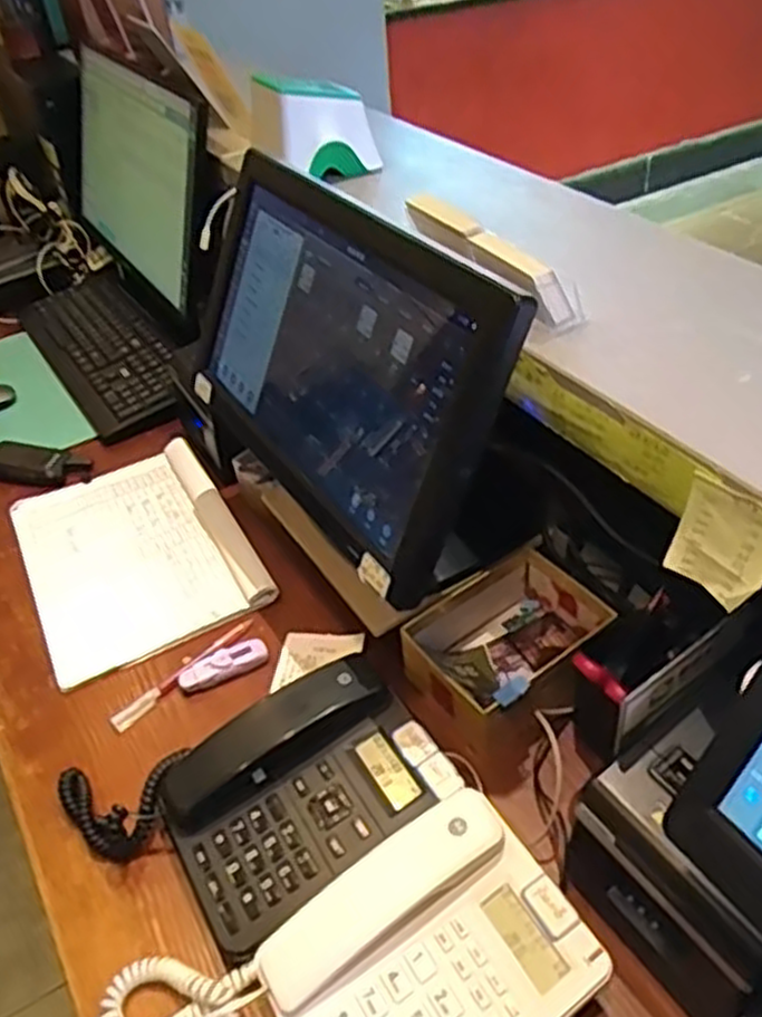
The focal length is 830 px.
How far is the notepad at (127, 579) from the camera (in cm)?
91.8
